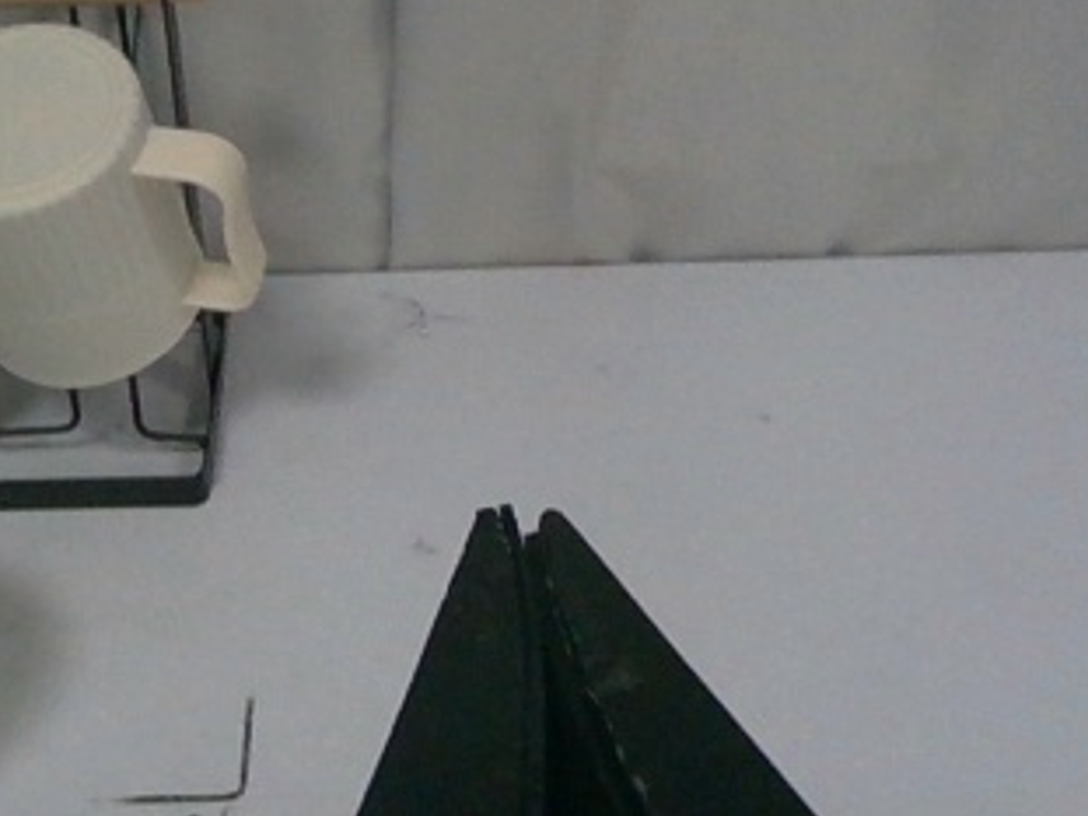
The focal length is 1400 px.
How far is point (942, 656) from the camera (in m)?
0.43
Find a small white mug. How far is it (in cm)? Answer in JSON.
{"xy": [43, 173], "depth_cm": 40.2}
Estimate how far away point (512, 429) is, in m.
0.54
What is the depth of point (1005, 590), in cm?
45.7
